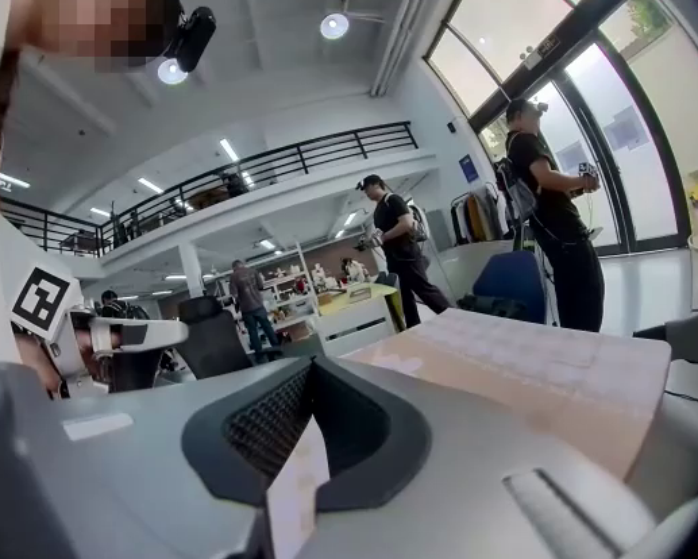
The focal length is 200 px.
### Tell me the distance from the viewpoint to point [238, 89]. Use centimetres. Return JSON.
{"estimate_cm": 309.8}

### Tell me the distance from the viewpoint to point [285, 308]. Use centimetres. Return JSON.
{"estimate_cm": 391.9}

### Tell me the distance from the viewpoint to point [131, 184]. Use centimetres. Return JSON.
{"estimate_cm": 391.2}

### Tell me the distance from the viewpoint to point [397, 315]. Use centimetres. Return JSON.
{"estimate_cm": 176.1}

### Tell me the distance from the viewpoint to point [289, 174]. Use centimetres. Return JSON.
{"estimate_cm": 358.7}

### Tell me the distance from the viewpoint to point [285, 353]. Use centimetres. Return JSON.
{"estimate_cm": 315.5}

